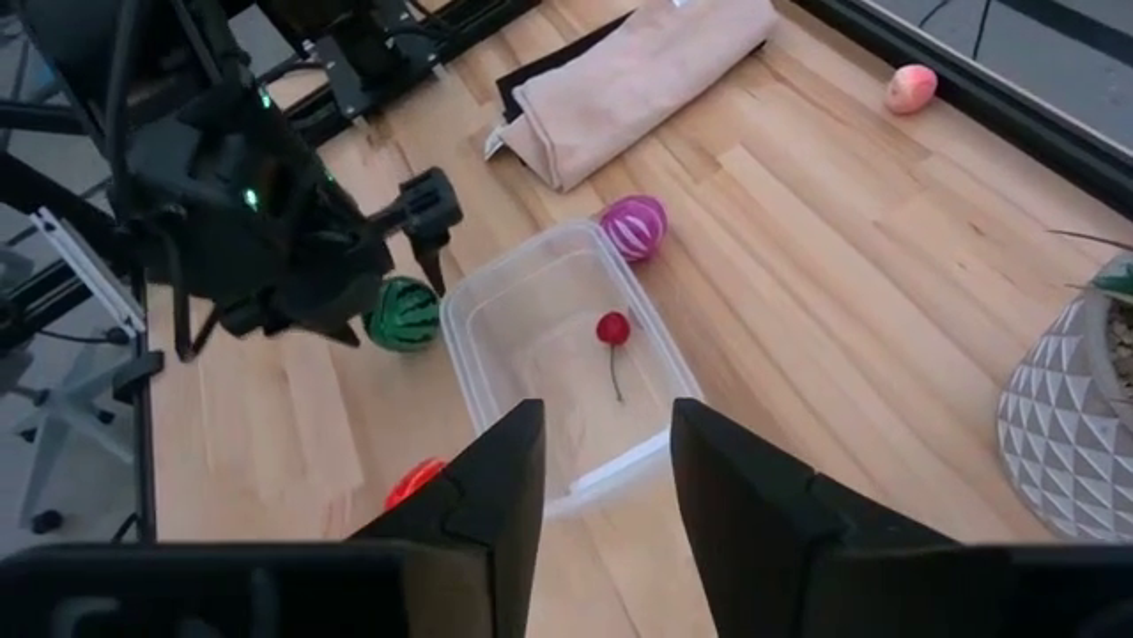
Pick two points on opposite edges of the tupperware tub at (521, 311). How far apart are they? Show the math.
Physical size ≈ 16.9 cm
Edges: (499, 259), (630, 480)
Apparent size = √((630 − 499)² + (480 − 259)²) = 257 px
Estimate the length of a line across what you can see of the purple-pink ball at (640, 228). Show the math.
Physical size ≈ 4.6 cm
Edges: (620, 200), (656, 251)
Apparent size = √((656 − 620)² + (251 − 200)²) = 62 px
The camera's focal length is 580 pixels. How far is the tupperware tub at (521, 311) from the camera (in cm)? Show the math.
Distance = focal length × physical size ÷ apparent size = 580 × 16.9 ÷ 257 = 38.1 cm
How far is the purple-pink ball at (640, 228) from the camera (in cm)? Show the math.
Distance = focal length × physical size ÷ apparent size = 580 × 4.6 ÷ 62 = 43.0 cm
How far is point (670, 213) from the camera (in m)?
0.46
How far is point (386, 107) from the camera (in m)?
0.65
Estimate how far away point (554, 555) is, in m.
0.37
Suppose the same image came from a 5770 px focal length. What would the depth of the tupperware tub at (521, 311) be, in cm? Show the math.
Distance = focal length × physical size ÷ apparent size = 5770 × 16.9 ÷ 257 = 379.4 cm
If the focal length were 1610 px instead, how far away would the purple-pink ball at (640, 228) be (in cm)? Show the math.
Distance = focal length × physical size ÷ apparent size = 1610 × 4.6 ÷ 62 = 119.5 cm
